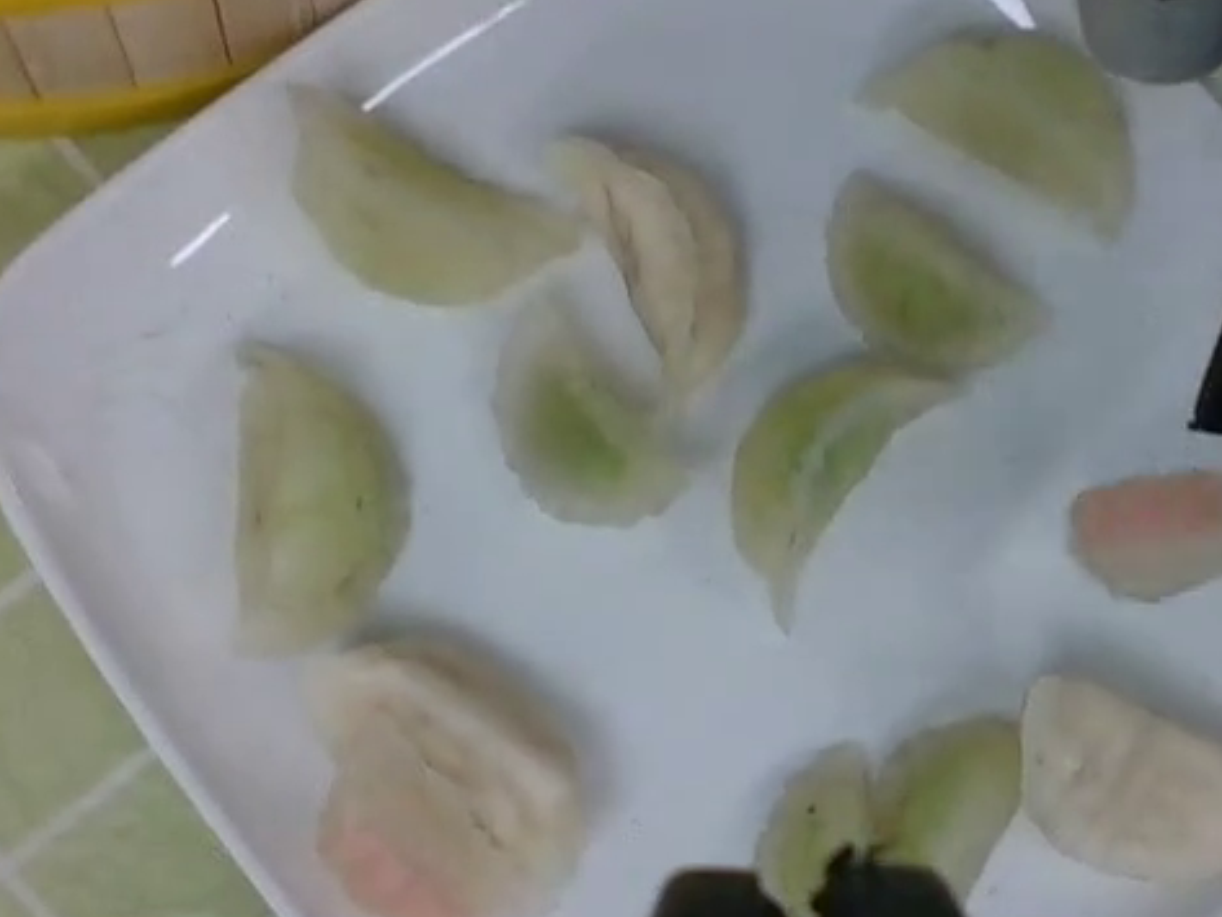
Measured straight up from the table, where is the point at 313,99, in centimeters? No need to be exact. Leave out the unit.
3
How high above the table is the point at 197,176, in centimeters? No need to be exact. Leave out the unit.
2
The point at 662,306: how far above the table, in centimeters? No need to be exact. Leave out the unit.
2
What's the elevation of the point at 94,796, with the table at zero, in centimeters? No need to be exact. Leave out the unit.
0
